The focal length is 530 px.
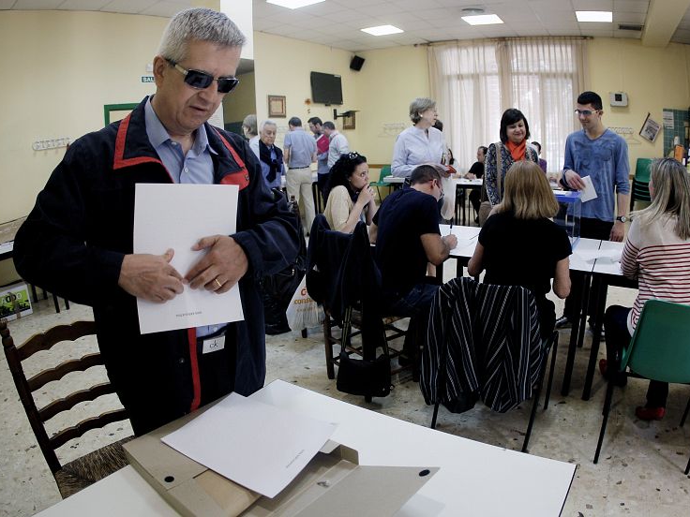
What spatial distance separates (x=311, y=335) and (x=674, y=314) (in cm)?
236

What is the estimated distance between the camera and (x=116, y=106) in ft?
16.8

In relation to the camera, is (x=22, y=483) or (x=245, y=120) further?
(x=245, y=120)

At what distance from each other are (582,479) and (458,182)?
560 centimetres

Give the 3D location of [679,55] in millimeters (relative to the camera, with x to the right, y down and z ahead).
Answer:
(4964, -3015, 7900)

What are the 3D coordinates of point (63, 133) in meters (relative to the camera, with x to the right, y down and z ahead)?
(-2.67, -1.19, 4.99)

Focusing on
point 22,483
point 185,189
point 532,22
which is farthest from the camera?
point 532,22

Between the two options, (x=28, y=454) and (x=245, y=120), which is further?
(x=245, y=120)

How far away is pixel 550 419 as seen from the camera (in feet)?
8.76

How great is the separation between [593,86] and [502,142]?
19.2 ft

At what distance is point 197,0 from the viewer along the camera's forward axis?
12.4 feet

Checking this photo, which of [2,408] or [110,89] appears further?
[110,89]

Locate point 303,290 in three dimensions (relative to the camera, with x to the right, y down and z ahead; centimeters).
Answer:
(-26, 20, 326)

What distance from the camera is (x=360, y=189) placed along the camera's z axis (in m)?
3.64

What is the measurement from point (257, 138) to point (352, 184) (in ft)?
9.48

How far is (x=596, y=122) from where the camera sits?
361cm

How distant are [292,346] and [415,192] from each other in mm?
1470

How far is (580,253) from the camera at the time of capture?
10.1 ft

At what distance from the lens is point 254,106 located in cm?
681

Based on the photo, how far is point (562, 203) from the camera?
3505 mm

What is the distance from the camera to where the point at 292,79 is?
341 inches

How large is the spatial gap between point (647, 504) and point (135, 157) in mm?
2205

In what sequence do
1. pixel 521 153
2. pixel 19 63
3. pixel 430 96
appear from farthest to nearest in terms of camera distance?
1. pixel 430 96
2. pixel 19 63
3. pixel 521 153
